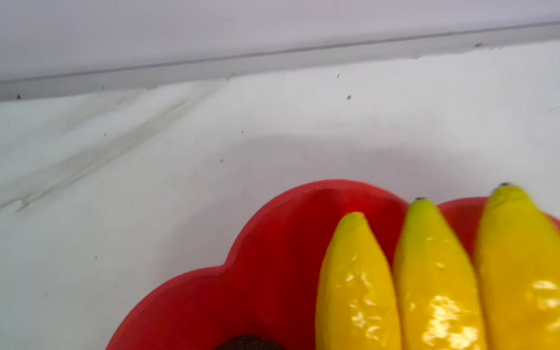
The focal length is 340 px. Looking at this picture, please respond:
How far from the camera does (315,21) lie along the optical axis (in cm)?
25.4

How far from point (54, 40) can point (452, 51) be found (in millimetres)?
280

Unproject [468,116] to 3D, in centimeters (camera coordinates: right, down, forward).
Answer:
(11.8, -3.3, 22.3)

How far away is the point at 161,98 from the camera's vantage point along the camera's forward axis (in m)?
0.236

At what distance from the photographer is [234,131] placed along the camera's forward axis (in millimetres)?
223

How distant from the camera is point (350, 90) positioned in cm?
23.3

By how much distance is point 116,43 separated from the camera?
25.1 cm

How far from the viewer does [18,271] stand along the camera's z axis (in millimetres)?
193

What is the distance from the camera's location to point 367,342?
0.410 feet

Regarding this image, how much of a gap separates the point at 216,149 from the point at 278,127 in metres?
0.042

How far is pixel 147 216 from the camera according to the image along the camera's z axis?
20.3 cm

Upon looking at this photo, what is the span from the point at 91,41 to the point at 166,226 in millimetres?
144

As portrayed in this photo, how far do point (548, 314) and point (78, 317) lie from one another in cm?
21.9

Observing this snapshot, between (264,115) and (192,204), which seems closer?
(192,204)

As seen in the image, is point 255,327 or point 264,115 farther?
point 264,115

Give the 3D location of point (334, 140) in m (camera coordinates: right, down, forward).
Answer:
(0.034, -0.019, 0.219)

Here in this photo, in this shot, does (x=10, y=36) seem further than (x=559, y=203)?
Yes
